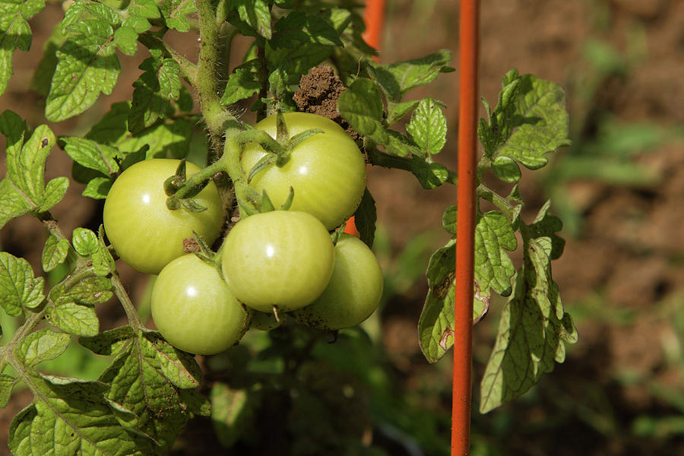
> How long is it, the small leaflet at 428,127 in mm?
29mm
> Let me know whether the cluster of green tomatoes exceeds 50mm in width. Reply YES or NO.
YES
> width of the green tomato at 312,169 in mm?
59mm
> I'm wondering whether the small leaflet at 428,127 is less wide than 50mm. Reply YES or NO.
YES
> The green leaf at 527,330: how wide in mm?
41mm
